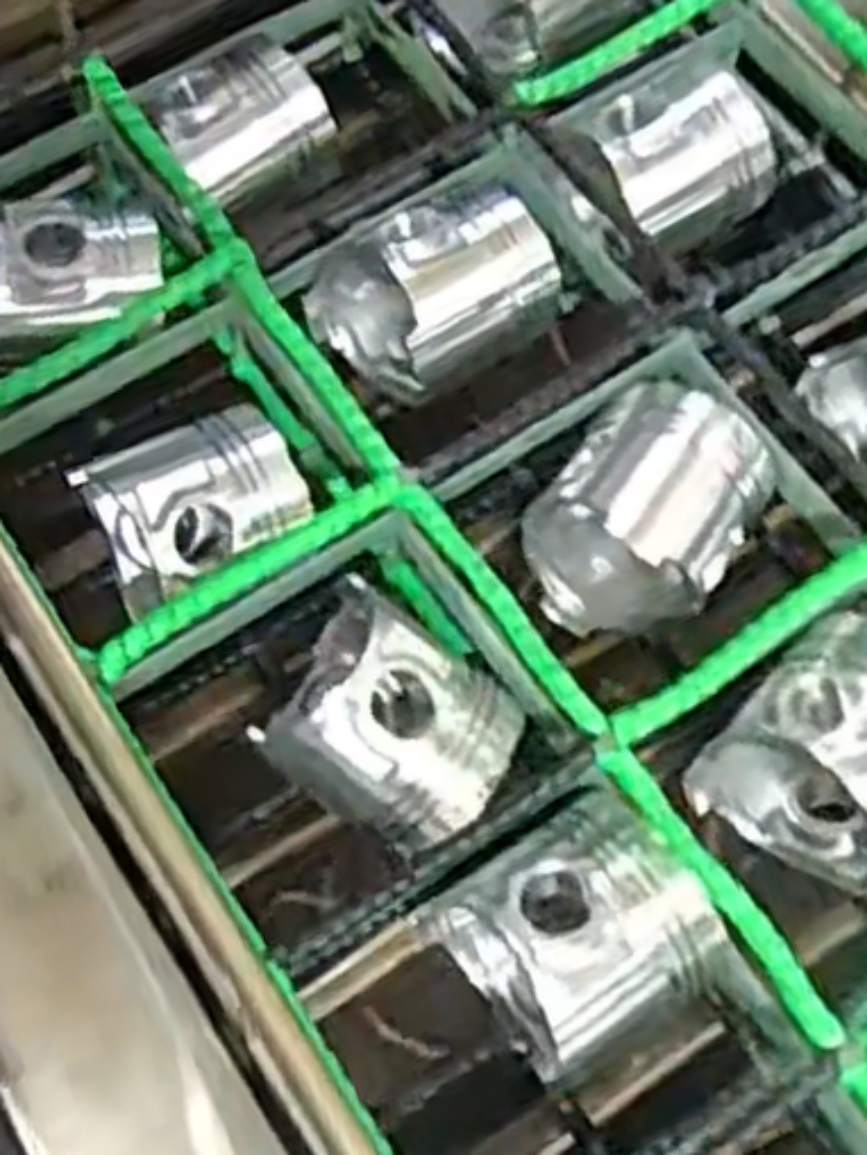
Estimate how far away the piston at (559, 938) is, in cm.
56.8
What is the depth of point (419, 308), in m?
0.649
